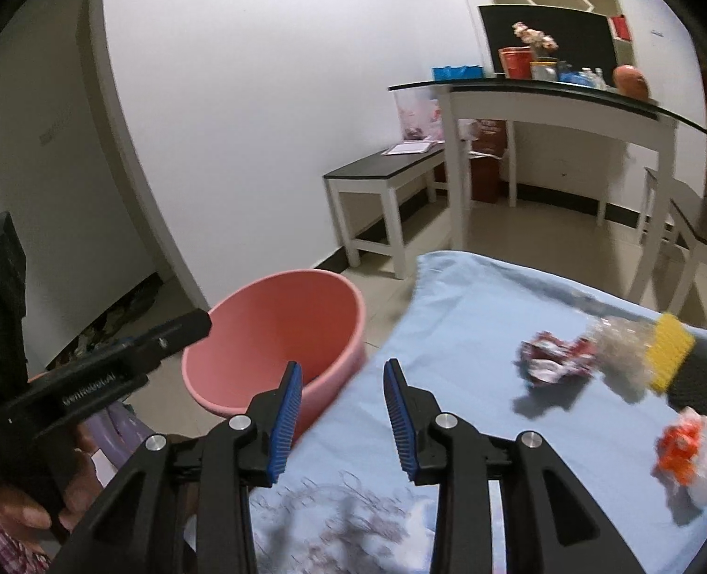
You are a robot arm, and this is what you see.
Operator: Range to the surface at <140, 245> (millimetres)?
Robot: ~1572mm
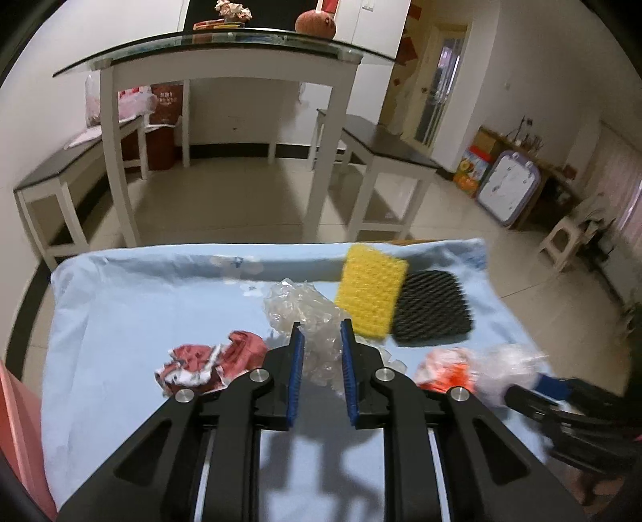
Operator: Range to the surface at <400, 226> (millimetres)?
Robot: ~1063mm
